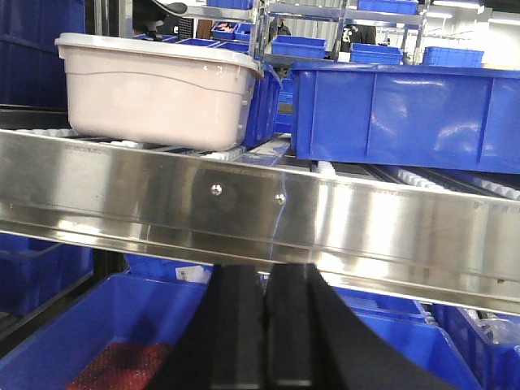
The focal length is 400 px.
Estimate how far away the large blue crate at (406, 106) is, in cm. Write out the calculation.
True size ≈ 16.6 cm
Edge pixels: (404, 165), (408, 66)
Size in pixels = sqrt((408 - 404)^2 + (165 - 66)^2) = 99 px
Distance = focal length * true size / size in pixels = 400 * 16.6 / 99 = 67.1 cm
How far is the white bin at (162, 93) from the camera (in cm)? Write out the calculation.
True size ≈ 28.2 cm
Edge pixels: (67, 82), (249, 103)
Size in pixels = sqrt((249 - 67)^2 + (103 - 82)^2) = 183 px
Distance = focal length * true size / size in pixels = 400 * 28.2 / 183 = 61.6 cm
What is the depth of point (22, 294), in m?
1.012
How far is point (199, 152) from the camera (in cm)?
62.7
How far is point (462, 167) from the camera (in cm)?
68.7
